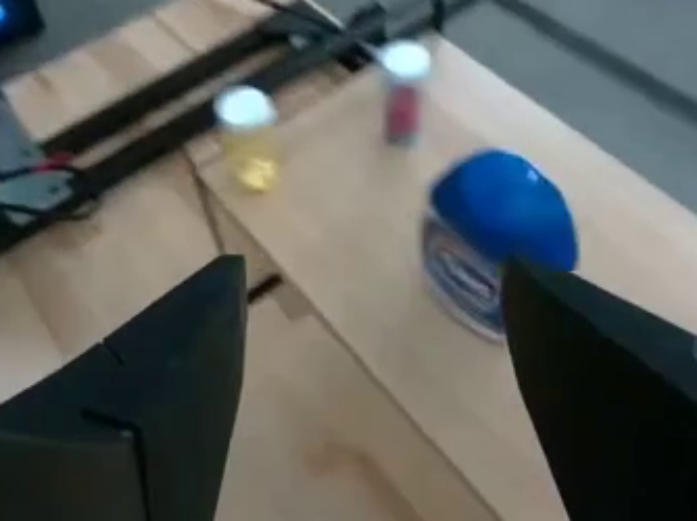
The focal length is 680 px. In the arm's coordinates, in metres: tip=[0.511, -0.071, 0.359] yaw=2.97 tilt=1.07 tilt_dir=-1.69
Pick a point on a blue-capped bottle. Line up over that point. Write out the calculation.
Blue-capped bottle: at (501, 230)
Going straight down, the gripper lands: below the image
Offset right in the image ~ 0.047 m
Offset up in the image ~ 0.104 m
Image right, in the arm's axes = (cos(yaw), sin(yaw)) = (cos(2.97), sin(2.97)) = (-0.985, 0.171)
Image up, in the arm's axes = (-sin(yaw), cos(yaw)) = (-0.171, -0.985)
Move = offset right * image right + offset up * image up = 0.047 * (-0.985, 0.171) + 0.104 * (-0.171, -0.985) = (-0.064, -0.094) m
Target = tip + move = (0.511, -0.071) + (-0.064, -0.094) = (0.447, -0.165) m
Length of the move = sqrt((-0.064)**2 + (-0.094)**2) = 0.114 m
Lined up already (within 0.02 m)? 0.114 >= 0.02, so no
